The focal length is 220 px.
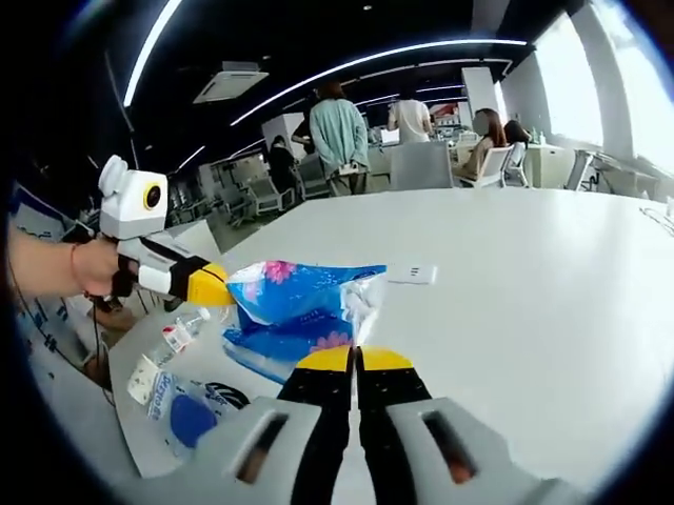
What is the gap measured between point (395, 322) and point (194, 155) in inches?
234.90

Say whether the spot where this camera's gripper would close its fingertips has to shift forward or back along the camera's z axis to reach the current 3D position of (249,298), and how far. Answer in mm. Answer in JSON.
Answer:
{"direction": "forward", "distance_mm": 39}

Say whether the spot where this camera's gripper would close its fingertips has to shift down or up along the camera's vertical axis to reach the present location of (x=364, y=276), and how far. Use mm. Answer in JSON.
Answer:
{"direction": "up", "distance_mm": 35}

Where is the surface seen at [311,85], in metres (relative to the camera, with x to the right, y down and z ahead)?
(-0.850, -3.595, 3.971)

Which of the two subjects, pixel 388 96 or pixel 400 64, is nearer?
pixel 400 64

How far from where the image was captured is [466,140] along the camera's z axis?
118.14 inches

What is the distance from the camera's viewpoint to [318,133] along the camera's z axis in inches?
63.60

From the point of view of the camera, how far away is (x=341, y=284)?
0.496ft

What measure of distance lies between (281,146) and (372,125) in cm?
147.6

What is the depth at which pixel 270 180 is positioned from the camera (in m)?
2.850

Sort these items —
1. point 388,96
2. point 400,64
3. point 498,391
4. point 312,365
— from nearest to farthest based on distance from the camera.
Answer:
1. point 312,365
2. point 498,391
3. point 400,64
4. point 388,96

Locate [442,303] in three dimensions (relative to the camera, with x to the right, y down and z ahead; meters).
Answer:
(0.144, 0.088, 0.312)

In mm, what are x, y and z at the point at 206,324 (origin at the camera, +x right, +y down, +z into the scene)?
(-307, 170, 386)

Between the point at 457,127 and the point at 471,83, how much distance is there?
1302 mm

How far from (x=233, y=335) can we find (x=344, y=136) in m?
1.721

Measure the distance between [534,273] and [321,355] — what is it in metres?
0.397

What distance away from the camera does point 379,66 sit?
3.687 metres

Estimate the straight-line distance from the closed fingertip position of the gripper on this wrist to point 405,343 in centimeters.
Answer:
16.9

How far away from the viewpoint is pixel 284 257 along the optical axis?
59.9 cm

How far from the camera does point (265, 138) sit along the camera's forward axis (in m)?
4.976

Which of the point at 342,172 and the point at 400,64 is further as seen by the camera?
the point at 400,64

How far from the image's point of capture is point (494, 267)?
0.343 meters

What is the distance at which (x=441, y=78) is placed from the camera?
4050 millimetres

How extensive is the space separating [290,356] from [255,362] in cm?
3.5

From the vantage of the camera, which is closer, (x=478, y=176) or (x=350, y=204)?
(x=350, y=204)

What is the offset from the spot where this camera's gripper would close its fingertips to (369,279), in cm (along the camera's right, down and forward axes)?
(0.2, -3.3, 2.1)

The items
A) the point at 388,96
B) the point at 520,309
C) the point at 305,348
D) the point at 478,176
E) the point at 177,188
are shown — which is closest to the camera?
the point at 305,348
